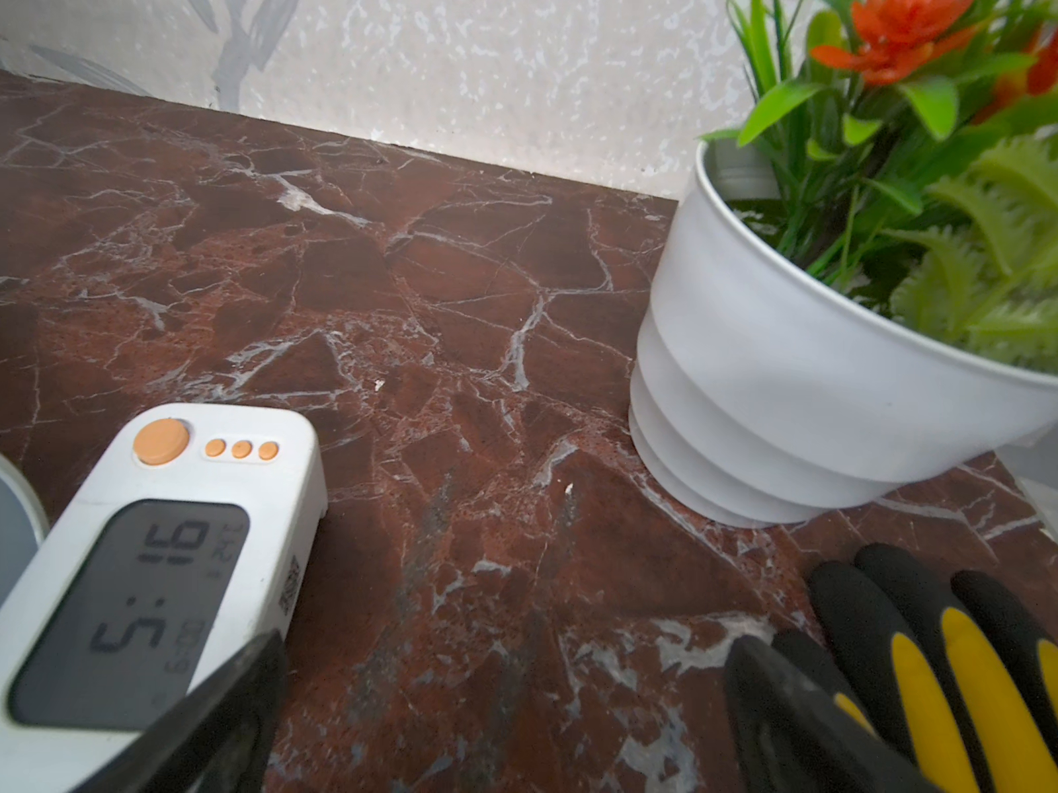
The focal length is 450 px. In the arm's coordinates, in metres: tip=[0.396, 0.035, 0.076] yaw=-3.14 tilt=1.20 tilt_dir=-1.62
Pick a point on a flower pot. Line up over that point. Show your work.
Flower pot: at (773, 384)
Going straight down, the gripper lands at: (476, 713)
Gap right in the picture ≈ 0.074 m
Gap up in the picture ≈ 0.064 m
Picture right, in the arm's axes = (cos(yaw), sin(yaw)) = (cos(-3.14), sin(-3.14)) = (-1.000, -0.002)
Picture up, in the arm's axes = (-sin(yaw), cos(yaw)) = (0.002, -1.000)
Move = gap right * picture right + gap up * picture up = 0.074 * (-1.000, -0.002) + 0.064 * (0.002, -1.000) = (-0.074, -0.064) m
Target = tip + move = (0.396, 0.035) + (-0.074, -0.064) = (0.322, -0.029) m
Distance to move = sqrt((-0.074)^2 + (-0.064)^2) = 0.098 m
Lined up already (within 0.02 m)? 0.098 >= 0.02, so no
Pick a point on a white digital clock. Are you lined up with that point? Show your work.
White digital clock: at (155, 571)
Going straight down, the gripper lands at: (476, 713)
Gap right in the picture ≈ -0.094 m
Gap up in the picture ≈ 0.023 m
Picture right, in the arm's axes = (cos(yaw), sin(yaw)) = (cos(-3.14), sin(-3.14)) = (-1.000, -0.002)
Picture up, in the arm's axes = (-sin(yaw), cos(yaw)) = (0.002, -1.000)
Move = gap right * picture right + gap up * picture up = -0.094 * (-1.000, -0.002) + 0.023 * (0.002, -1.000) = (0.094, -0.023) m
Target = tip + move = (0.396, 0.035) + (0.094, -0.023) = (0.490, 0.012) m
Distance to move = sqrt(0.094^2 + (-0.023)^2) = 0.097 m
Lined up (within 0.02 m)? 0.097 >= 0.02, so no
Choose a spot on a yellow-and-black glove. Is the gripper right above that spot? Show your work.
Yellow-and-black glove: at (953, 679)
Going straight down, the gripper lands at: (476, 713)
Gap right in the picture ≈ 0.156 m
Gap up in the picture ≈ 0.010 m
Picture right, in the arm's axes = (cos(yaw), sin(yaw)) = (cos(-3.14), sin(-3.14)) = (-1.000, -0.002)
Picture up, in the arm's axes = (-sin(yaw), cos(yaw)) = (0.002, -1.000)
Move = gap right * picture right + gap up * picture up = 0.156 * (-1.000, -0.002) + 0.010 * (0.002, -1.000) = (-0.156, -0.010) m
Target = tip + move = (0.396, 0.035) + (-0.156, -0.010) = (0.240, 0.025) m
Distance to move = sqrt((-0.156)^2 + (-0.010)^2) = 0.156 m
Lined up (within 0.02 m)? 0.156 >= 0.02, so no
